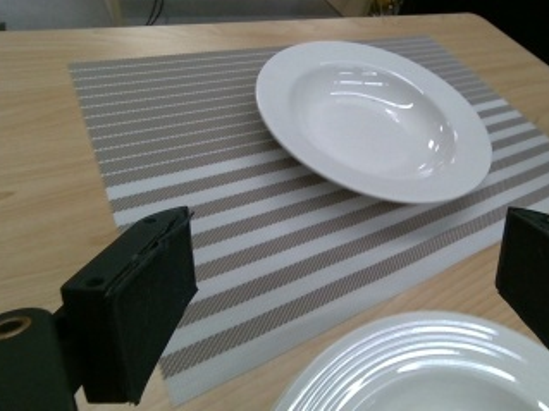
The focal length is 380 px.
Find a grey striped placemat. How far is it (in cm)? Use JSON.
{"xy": [308, 250], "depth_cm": 26.1}
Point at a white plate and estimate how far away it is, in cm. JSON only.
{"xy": [370, 119], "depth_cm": 36.5}
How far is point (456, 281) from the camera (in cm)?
27.4
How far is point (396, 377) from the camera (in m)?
0.17
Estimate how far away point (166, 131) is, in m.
0.30
